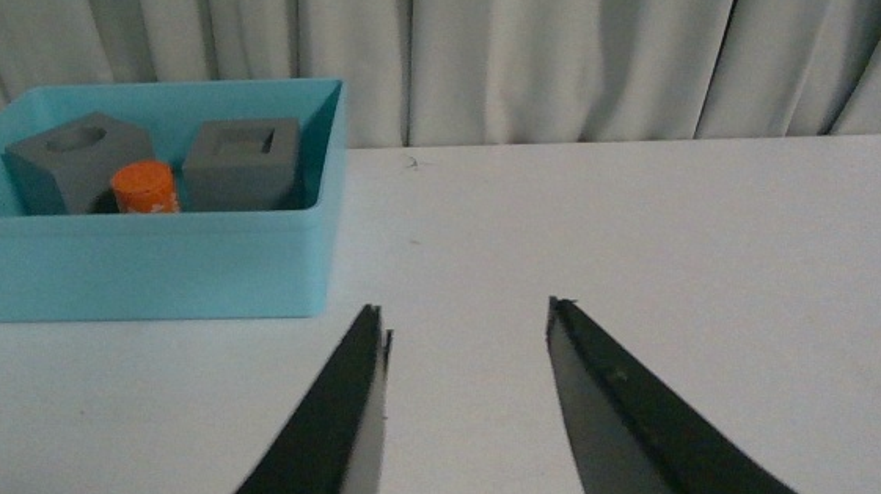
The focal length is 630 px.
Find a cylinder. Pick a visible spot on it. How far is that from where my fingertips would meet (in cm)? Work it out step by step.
Where the fingertips would meet: at (437, 315), depth ≈ 10.0 cm
Cylinder: at (145, 188), depth ≈ 48.3 cm
Ahead = object depth - fingertip depth = 48.3 - 10.0 = 38.3 cm
Right of the fingertips ≈ -19.6 cm
Down from the fingertips ≈ -1.2 cm
Distance = √(ahead² + right² + down²) = √(38.3² + (-19.6)² + (-1.2)²) = 43.0 cm
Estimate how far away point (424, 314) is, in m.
0.478
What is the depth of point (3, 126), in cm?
56.1
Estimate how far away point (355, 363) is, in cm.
8.3
